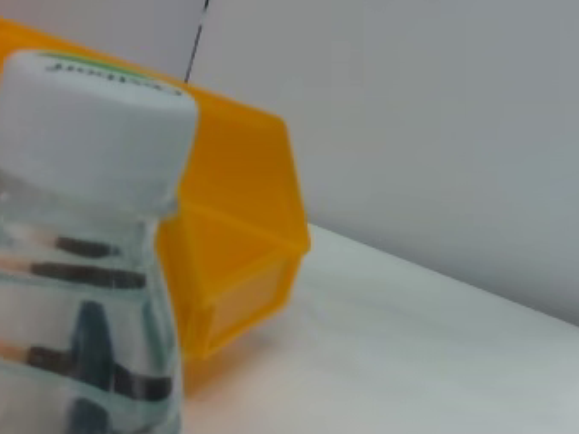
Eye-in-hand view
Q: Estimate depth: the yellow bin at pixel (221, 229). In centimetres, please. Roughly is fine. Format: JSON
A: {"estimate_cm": 55}
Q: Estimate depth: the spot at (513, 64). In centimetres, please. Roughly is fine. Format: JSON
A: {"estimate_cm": 79}
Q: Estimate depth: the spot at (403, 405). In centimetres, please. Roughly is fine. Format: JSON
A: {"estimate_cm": 54}
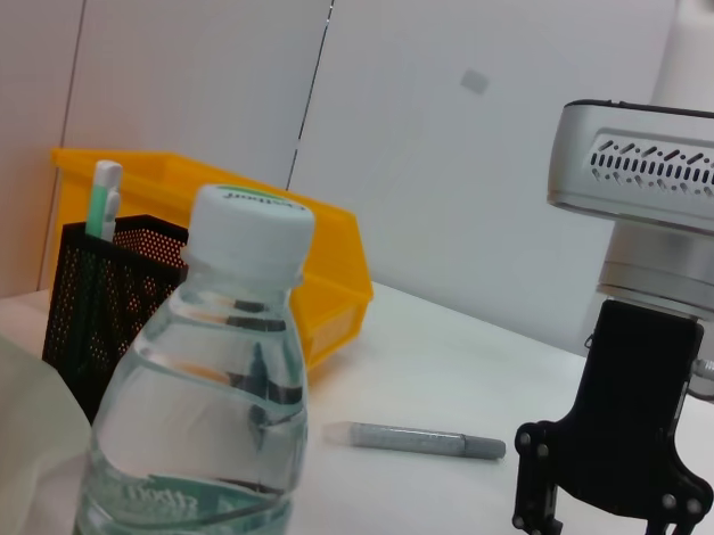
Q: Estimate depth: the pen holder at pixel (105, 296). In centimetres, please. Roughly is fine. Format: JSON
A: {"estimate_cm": 35}
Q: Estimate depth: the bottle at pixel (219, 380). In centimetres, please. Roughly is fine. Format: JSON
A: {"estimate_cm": 17}
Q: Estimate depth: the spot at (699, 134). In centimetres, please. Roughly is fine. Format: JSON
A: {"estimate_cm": 24}
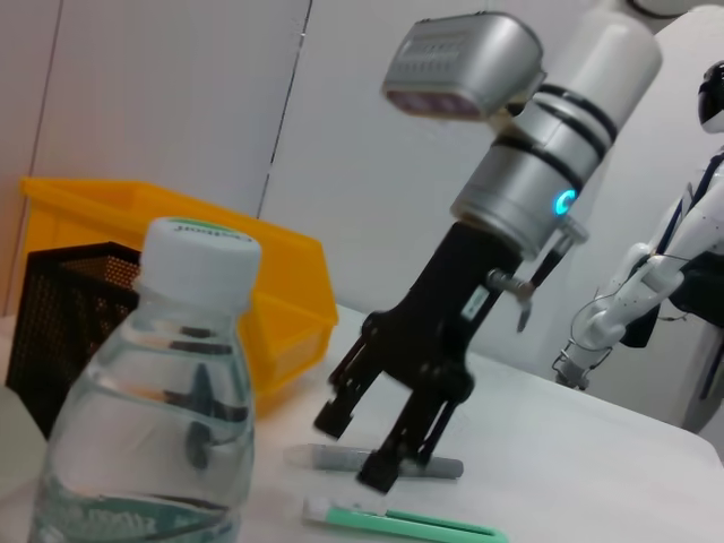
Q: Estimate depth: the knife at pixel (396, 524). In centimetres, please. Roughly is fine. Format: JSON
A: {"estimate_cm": 40}
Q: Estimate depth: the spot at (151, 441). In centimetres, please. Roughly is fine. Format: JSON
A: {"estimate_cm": 18}
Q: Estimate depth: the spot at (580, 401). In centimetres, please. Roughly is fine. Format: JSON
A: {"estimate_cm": 74}
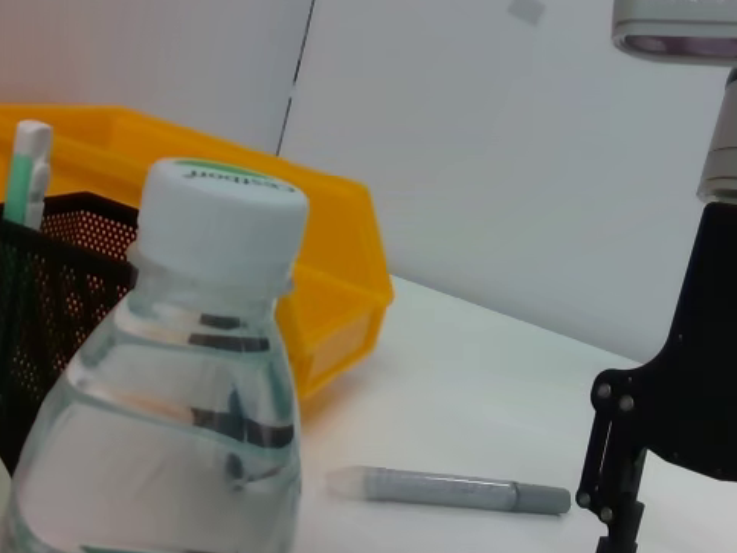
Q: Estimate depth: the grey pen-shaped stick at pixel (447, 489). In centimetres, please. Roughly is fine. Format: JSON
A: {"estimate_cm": 46}
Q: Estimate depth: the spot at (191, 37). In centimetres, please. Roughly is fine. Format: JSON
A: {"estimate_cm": 69}
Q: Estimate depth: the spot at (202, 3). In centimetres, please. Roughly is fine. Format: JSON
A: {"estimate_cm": 69}
